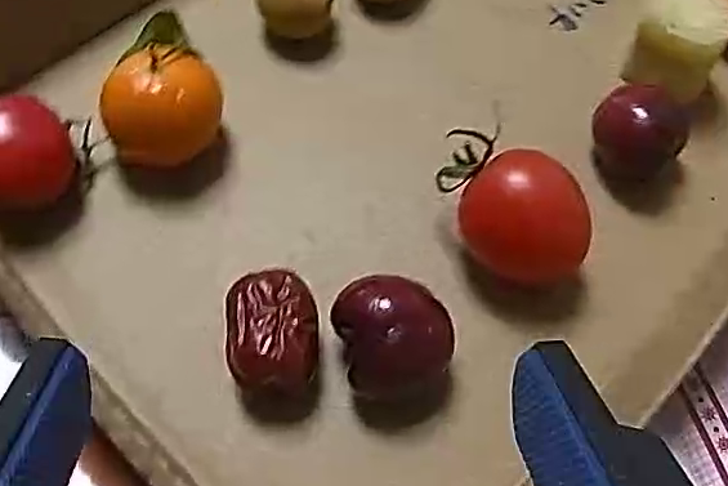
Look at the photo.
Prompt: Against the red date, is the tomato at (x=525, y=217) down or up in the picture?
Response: up

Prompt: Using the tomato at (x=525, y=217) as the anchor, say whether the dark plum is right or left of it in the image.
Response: left

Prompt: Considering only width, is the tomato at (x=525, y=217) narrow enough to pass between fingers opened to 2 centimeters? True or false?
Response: false

